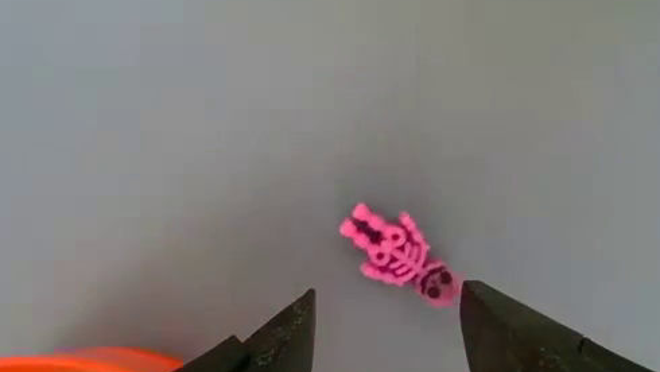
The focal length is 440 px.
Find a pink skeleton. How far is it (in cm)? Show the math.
Position in the image: (402, 263)
Endpoints: (357, 205), (432, 305)
Size in the image = sqrt((432 - 357)^2 + (305 - 205)^2) = 125 px
Actual size ≈ 3.3 cm
Depth = focal length * actual size / size in the image = 440 * 3.3 / 125 = 11.6 cm
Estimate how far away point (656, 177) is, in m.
0.122
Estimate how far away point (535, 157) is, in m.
0.121
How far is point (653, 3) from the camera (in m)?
0.115
